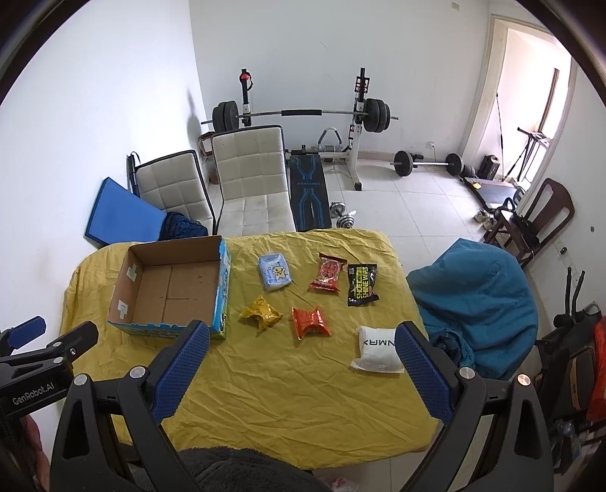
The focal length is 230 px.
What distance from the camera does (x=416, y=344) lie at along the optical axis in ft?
0.308

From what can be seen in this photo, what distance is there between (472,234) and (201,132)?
2.768 m

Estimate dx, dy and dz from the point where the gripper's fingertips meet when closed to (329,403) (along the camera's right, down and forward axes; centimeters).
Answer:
(6.4, 29.6, 32.6)

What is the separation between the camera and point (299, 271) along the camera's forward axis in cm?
66.7

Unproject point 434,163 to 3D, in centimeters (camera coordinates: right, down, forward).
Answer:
(159.6, -113.1, 229.6)

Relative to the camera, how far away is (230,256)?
680mm

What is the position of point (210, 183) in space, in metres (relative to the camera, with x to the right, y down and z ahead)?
(-0.924, -0.755, 2.172)

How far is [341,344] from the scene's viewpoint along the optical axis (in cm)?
53.5

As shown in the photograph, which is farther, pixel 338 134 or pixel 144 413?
pixel 338 134

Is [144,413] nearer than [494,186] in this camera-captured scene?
Yes

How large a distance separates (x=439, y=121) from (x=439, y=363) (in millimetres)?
2880

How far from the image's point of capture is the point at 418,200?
2.011 m

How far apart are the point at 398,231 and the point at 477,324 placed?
1273 mm

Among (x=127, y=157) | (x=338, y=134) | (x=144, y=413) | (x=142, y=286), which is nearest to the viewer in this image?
(x=144, y=413)

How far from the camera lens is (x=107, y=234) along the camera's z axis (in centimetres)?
75.1

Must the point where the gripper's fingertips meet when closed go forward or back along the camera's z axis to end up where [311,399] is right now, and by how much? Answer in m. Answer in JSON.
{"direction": "forward", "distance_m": 0.335}

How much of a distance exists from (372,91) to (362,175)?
2.957ft

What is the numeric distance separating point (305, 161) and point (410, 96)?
4.390 ft

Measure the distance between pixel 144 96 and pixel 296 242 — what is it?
51.97 inches

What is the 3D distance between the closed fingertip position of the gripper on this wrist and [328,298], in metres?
0.495

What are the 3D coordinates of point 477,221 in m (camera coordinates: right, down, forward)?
(1.788, -0.371, 1.852)

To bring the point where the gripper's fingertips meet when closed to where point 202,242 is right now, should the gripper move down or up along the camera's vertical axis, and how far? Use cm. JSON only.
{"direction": "up", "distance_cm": 8.0}

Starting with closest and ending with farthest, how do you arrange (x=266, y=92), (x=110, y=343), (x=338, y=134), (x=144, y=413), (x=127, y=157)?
(x=144, y=413) → (x=110, y=343) → (x=127, y=157) → (x=266, y=92) → (x=338, y=134)

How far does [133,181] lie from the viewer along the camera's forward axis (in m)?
0.954

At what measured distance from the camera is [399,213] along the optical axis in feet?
6.188

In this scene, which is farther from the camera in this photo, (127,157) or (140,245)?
(127,157)

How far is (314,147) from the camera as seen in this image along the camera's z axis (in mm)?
2244
